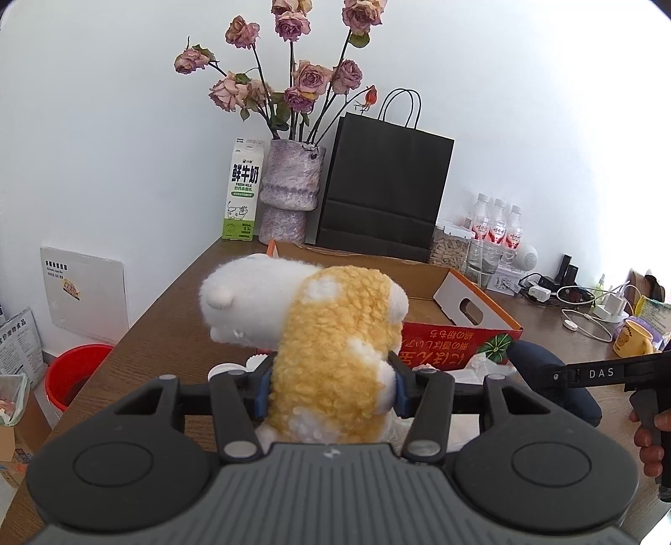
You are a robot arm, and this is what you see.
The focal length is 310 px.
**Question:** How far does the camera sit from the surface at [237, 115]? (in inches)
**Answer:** The camera is 27 inches from the surface at [237, 115].

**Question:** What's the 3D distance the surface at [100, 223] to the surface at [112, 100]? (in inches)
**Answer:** I'd say 15 inches.

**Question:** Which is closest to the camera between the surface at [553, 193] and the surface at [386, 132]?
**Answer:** The surface at [386, 132] is nearer.

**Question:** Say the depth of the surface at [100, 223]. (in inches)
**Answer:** Roughly 30 inches from the viewpoint.

